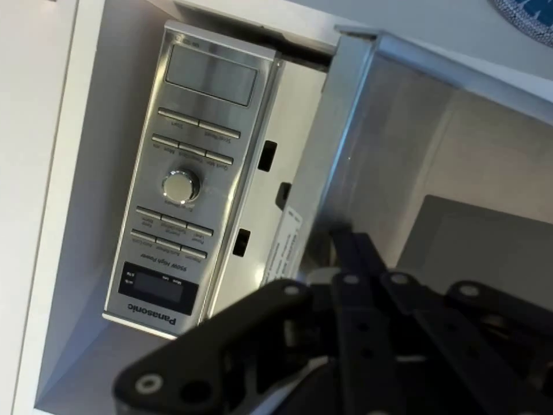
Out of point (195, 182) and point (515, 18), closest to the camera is point (195, 182).
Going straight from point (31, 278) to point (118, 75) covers one hundred eighty-five millimetres.
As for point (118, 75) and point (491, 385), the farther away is point (118, 75).
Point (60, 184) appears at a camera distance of three hundred twenty-three millimetres.
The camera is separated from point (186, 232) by three hundred forty-six millimetres.
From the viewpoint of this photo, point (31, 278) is three hundred fifty-four millimetres away.
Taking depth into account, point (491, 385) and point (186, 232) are two hundred ninety-two millimetres apart.
